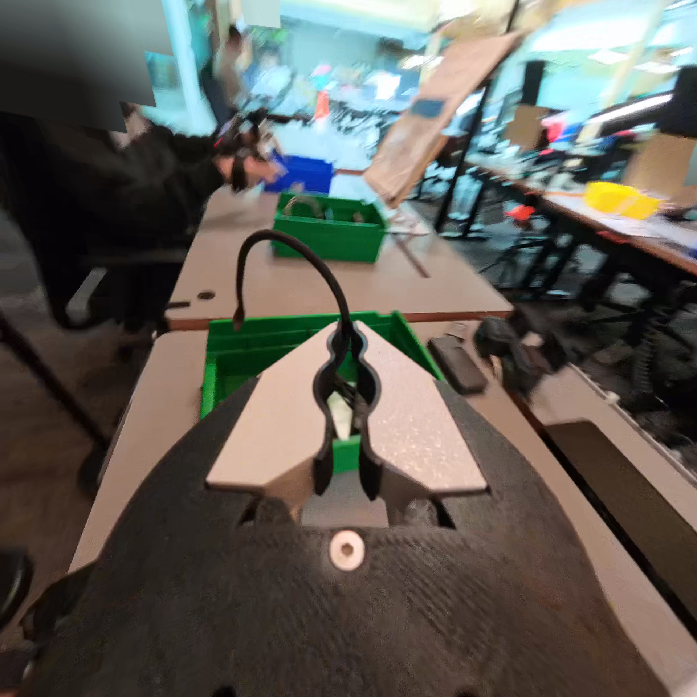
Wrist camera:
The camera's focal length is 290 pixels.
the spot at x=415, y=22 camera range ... 4.17 m
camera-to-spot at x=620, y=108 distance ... 1.38 m
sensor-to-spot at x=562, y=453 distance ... 0.43 m
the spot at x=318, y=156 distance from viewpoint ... 1.75 m
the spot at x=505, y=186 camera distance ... 2.15 m
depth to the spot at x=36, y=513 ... 0.91 m
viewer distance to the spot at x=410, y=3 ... 4.09 m
